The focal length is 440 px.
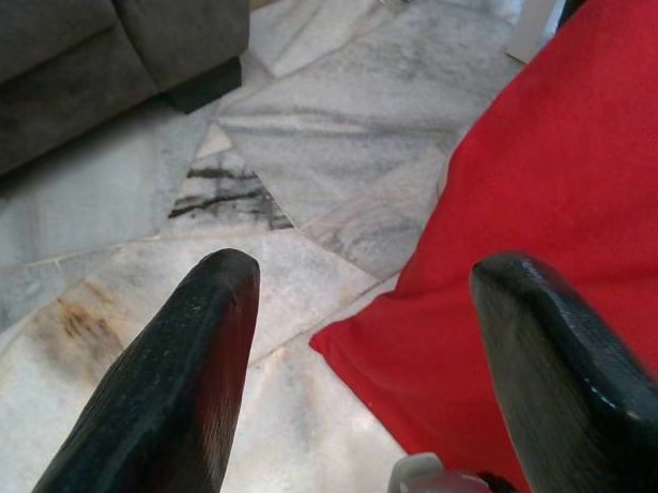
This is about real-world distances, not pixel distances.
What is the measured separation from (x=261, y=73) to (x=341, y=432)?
0.624m

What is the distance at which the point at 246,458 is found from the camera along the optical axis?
0.531m

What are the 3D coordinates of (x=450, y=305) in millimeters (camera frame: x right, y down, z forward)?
(99, 48, 350)

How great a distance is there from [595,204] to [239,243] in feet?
1.638

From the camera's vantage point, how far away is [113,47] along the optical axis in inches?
23.22

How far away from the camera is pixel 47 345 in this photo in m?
0.615

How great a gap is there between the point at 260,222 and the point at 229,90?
10.92 inches

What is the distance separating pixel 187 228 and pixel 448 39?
581mm

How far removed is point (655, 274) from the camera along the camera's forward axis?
237 mm

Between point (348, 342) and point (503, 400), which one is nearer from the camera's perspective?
point (503, 400)

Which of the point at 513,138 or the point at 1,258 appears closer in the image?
the point at 513,138

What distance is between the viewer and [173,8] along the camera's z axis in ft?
1.927

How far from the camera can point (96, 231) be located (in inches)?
27.08

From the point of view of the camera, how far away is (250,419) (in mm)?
550

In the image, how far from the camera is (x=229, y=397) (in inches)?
3.01

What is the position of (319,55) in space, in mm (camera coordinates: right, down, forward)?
(-18, -356, 804)

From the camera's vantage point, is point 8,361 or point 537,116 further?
point 8,361

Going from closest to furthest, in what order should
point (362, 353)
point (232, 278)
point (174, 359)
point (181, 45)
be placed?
point (174, 359) → point (232, 278) → point (362, 353) → point (181, 45)

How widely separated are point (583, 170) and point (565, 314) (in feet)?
0.751

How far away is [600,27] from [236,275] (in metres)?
0.268

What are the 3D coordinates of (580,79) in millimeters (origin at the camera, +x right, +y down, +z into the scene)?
(149, -99, 253)

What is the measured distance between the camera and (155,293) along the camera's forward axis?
635mm

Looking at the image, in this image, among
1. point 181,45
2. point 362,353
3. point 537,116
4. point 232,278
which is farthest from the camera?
point 181,45
